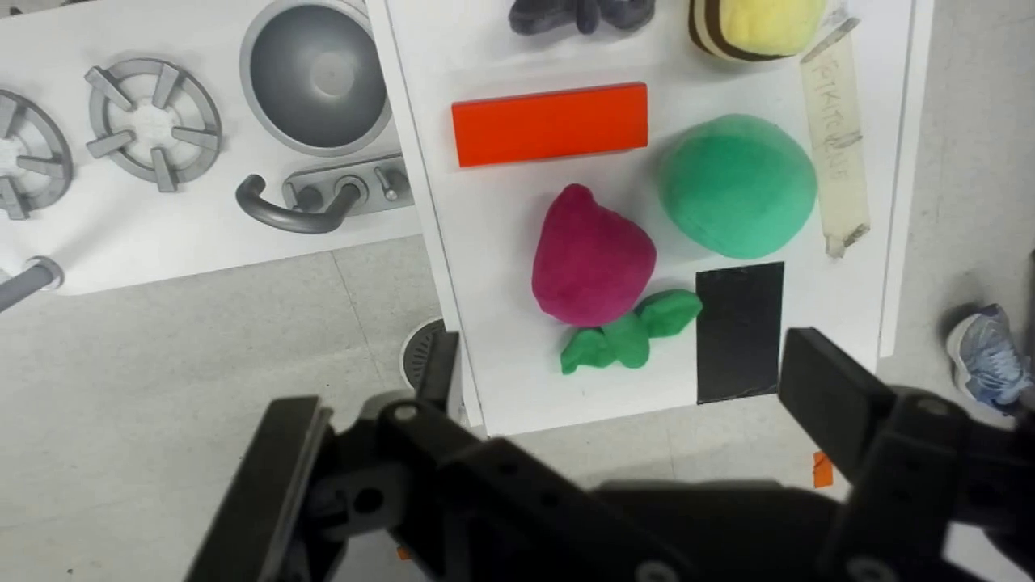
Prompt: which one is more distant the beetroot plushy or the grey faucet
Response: The grey faucet

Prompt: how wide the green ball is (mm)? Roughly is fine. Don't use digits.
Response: Sixty-five millimetres

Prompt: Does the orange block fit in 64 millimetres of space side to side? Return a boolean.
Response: True

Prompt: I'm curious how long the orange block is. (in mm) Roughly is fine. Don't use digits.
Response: Ninety-one millimetres

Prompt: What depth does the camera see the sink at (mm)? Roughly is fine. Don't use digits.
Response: Six hundred sixty millimetres

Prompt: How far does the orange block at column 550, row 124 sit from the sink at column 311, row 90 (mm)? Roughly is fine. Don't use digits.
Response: Four hundred seventy-five millimetres

